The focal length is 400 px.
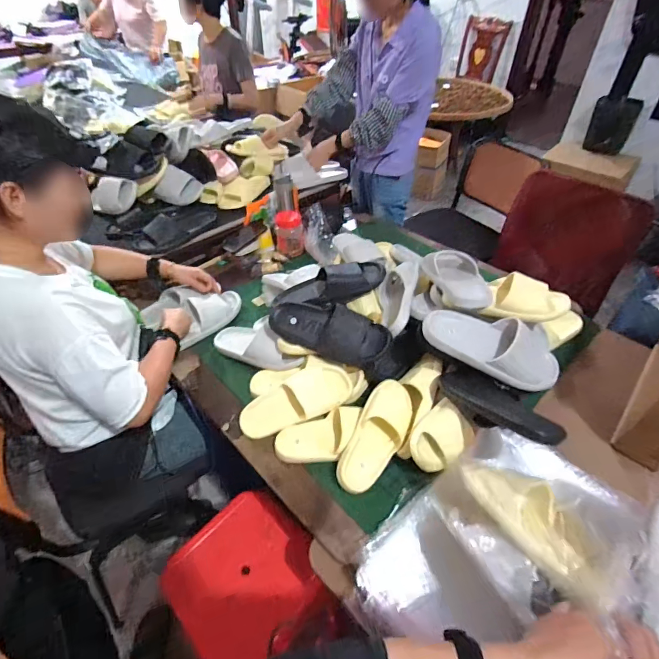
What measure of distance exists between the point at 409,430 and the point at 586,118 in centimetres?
193.0

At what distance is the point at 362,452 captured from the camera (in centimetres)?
77.2

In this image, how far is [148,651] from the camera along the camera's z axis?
1003 millimetres

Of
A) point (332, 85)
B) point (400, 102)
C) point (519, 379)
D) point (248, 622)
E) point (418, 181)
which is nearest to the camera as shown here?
point (519, 379)

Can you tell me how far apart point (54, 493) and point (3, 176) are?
70.0 cm

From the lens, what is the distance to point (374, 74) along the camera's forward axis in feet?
4.033

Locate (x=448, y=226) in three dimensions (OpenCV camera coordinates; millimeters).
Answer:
(533, -460, 1775)

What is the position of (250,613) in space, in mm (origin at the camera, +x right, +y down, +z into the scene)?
(-163, 590, 825)

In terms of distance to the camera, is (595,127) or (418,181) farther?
(418,181)

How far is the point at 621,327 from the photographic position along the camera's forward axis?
112.2 cm

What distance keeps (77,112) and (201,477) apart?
162.3 cm

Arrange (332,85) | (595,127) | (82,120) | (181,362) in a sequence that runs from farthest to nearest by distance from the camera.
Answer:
(595,127) → (82,120) → (332,85) → (181,362)

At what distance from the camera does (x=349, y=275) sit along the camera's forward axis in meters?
0.905

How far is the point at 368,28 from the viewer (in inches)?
47.25

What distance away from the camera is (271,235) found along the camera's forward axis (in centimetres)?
130.9

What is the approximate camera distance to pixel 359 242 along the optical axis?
1.089 metres

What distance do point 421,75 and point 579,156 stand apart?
1254 mm

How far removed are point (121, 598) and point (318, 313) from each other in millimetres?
1017

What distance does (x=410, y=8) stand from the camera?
3.553ft

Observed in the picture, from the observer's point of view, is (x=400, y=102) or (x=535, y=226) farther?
(x=535, y=226)

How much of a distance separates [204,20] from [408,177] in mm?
1262

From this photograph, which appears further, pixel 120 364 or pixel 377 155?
pixel 377 155

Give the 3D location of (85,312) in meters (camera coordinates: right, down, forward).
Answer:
(-0.456, -0.031, 0.742)
